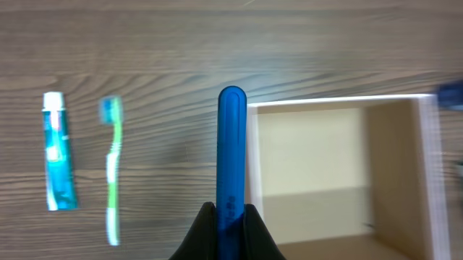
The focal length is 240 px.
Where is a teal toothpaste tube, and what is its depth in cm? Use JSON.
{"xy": [61, 198], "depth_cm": 28.8}
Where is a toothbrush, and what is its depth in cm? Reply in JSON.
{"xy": [111, 102], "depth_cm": 30.6}
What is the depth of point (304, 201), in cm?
32.7
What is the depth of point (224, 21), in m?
0.324
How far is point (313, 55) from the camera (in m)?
0.335
